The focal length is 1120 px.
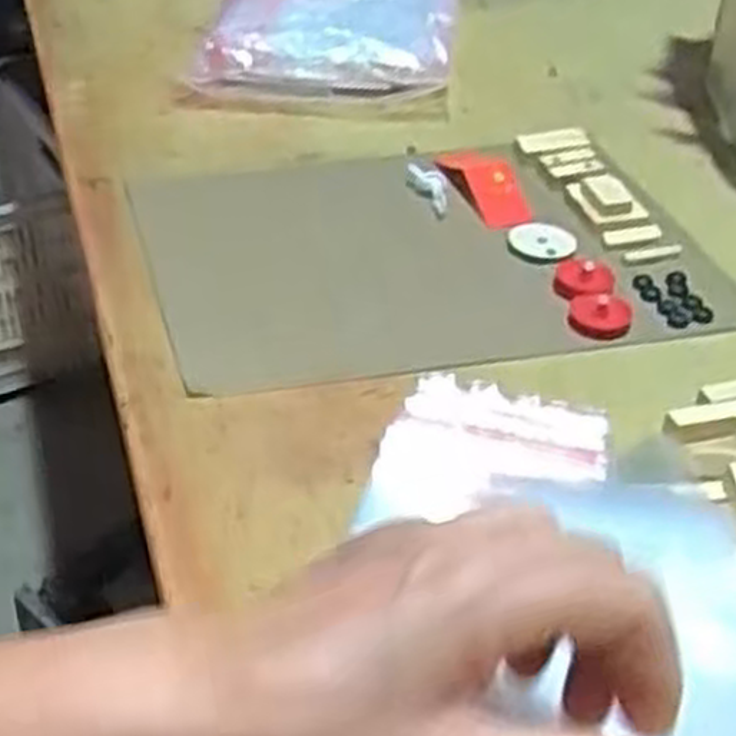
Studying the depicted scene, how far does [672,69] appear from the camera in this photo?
32.27 inches

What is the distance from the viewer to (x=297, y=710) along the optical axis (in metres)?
0.266

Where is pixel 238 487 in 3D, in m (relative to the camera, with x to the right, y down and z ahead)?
(-0.053, 0.049, 0.453)

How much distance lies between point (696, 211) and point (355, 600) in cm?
44.6

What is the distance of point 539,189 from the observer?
0.677 metres

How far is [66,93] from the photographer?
0.763m

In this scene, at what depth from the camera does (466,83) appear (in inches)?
30.75

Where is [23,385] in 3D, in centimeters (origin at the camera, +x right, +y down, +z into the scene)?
(-51.4, 2.5, 162.6)

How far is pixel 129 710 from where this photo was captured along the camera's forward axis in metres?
0.269

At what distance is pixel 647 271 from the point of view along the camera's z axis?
23.79 inches

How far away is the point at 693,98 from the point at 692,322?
26.5cm

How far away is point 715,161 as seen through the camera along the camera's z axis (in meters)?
0.721

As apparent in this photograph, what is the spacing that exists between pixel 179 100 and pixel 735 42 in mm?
353

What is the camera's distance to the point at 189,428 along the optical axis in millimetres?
481

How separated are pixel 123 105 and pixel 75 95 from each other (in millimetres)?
41

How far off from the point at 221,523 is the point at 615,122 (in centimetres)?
43.4

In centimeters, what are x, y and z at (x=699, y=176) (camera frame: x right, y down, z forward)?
(18.6, -10.6, 70.8)

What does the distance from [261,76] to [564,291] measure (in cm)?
28.1
